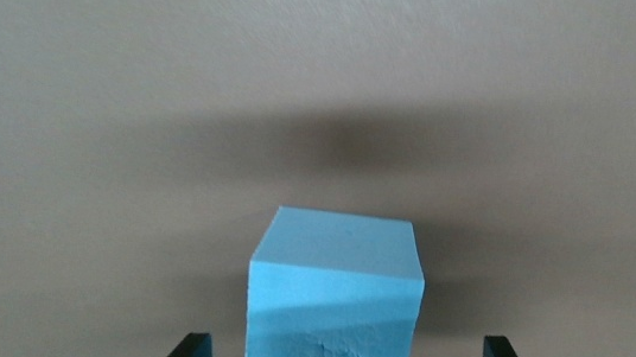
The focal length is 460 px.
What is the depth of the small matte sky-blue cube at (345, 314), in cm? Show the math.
True span ≈ 5.4 cm
Edge pixels: (248, 306), (415, 320)
Apparent span = √((415 - 248)² + (320 - 306)²) = 168 px
Distance from the camera = focal length × true span / apparent span = 460 × 5.4 / 168 = 14.8 cm
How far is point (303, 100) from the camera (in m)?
0.196
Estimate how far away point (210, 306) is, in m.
0.221
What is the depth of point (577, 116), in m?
0.202
